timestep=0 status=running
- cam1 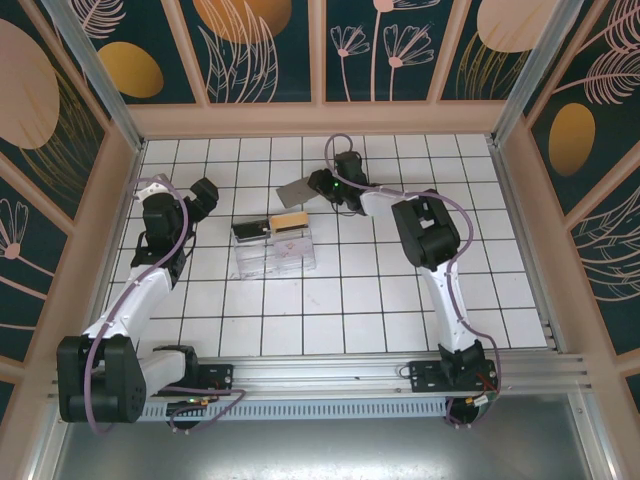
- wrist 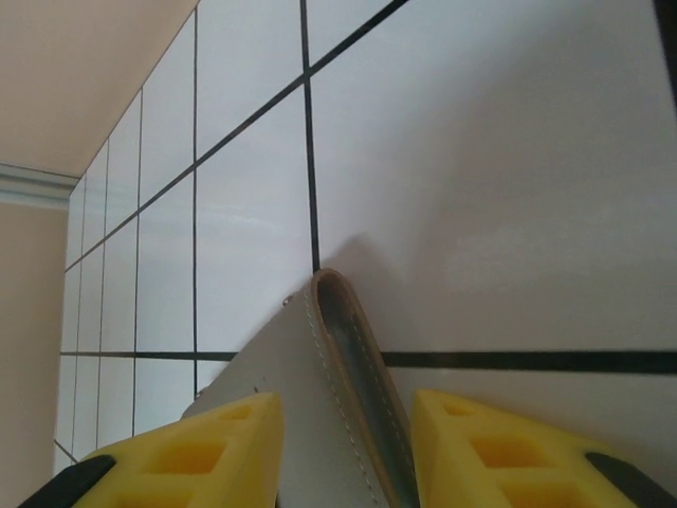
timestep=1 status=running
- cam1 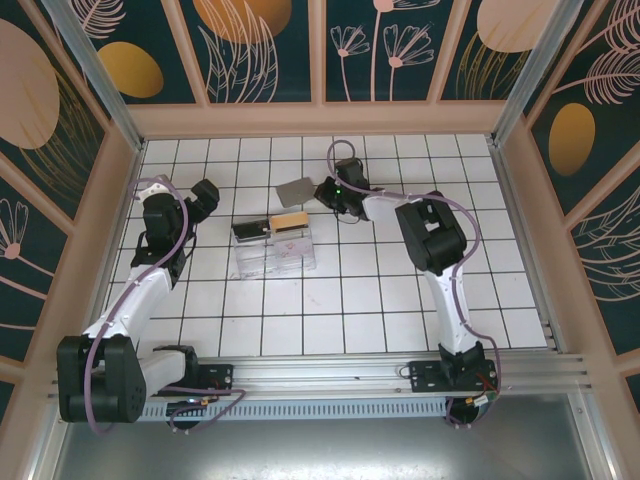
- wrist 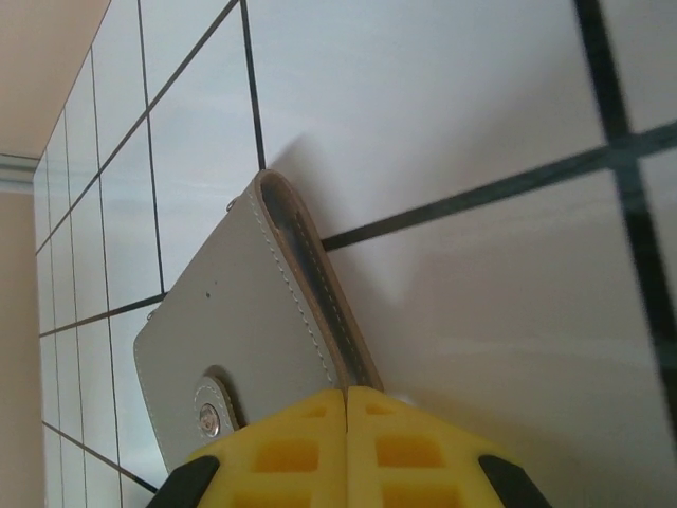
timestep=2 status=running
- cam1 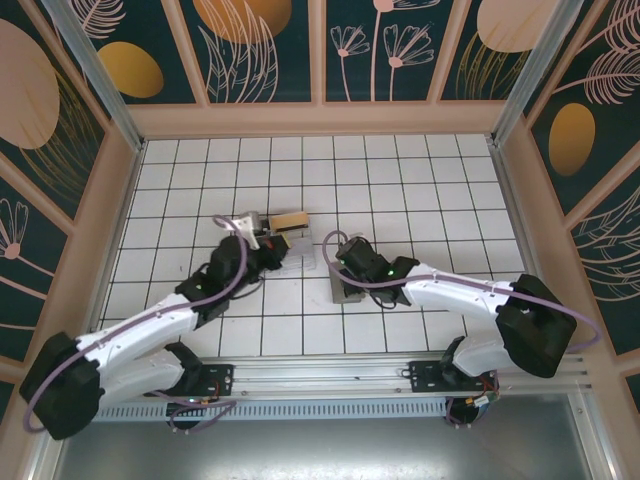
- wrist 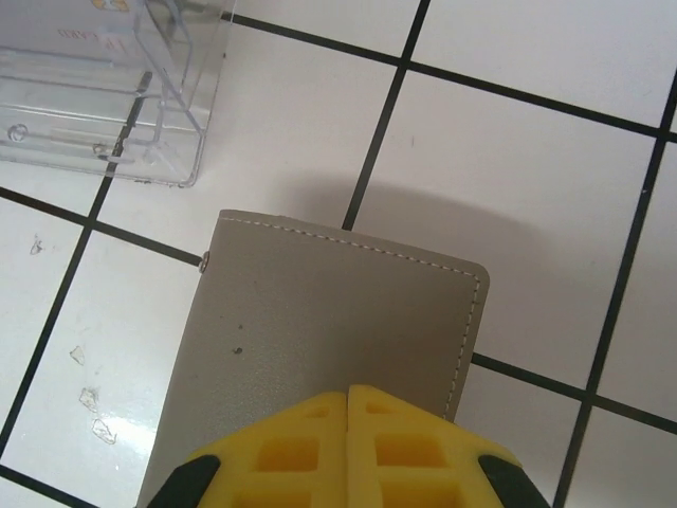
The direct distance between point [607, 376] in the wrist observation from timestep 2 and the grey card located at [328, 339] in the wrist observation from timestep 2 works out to 10 cm.
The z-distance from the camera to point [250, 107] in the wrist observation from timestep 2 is 17 cm.
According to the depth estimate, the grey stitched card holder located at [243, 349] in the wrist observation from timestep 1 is 12 cm from the camera.
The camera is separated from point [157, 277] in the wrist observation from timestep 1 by 21 cm.
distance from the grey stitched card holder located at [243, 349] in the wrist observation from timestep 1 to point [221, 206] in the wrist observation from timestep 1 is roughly 7 cm
